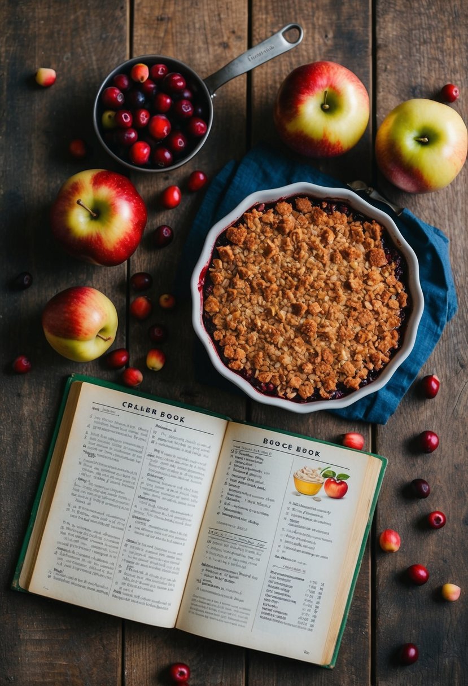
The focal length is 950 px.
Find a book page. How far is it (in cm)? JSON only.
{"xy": [127, 505], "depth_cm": 85.0}
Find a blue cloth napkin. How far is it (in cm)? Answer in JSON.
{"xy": [411, 228], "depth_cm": 86.3}
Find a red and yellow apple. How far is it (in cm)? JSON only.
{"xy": [321, 110], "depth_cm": 82.8}
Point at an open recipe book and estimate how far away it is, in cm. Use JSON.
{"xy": [199, 523], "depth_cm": 84.8}
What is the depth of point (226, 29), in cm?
87.8
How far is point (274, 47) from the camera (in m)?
0.843
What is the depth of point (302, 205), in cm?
82.6
